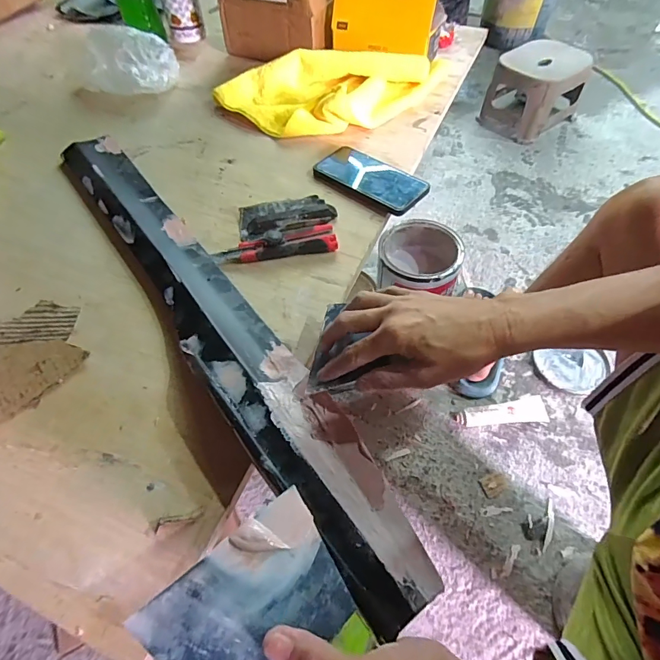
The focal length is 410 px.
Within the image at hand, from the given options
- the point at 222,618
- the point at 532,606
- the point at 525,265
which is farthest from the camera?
the point at 525,265

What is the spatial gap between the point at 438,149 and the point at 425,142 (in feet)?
2.40

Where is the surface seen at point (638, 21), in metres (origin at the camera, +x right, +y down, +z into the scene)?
(1.368, -1.368, 1.819)

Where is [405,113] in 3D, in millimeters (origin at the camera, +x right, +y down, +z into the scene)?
(131, -375, 709)

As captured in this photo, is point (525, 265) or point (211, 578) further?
point (525, 265)

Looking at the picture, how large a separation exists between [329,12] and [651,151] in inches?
43.30

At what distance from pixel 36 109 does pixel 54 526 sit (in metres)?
0.76

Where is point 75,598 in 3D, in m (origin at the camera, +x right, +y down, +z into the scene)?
(-0.198, 0.209, 0.319)

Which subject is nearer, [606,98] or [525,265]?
[525,265]

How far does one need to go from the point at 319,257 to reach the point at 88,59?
2.059 feet

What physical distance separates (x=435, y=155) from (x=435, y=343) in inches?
46.03

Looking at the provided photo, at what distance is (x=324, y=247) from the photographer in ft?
1.72

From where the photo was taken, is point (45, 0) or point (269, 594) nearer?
point (269, 594)

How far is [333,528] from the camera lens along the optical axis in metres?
0.32

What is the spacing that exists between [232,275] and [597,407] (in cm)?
48.4

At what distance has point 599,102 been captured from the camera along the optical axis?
141.0cm

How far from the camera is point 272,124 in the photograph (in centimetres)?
68.8

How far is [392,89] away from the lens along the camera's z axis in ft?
2.43

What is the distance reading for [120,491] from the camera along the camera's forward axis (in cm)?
36.6

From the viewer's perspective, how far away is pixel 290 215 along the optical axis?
0.55 m

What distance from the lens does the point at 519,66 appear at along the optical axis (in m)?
1.23

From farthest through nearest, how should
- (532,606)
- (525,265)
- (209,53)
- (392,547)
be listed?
(525,265), (209,53), (532,606), (392,547)

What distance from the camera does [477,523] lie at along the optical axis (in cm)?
70.7
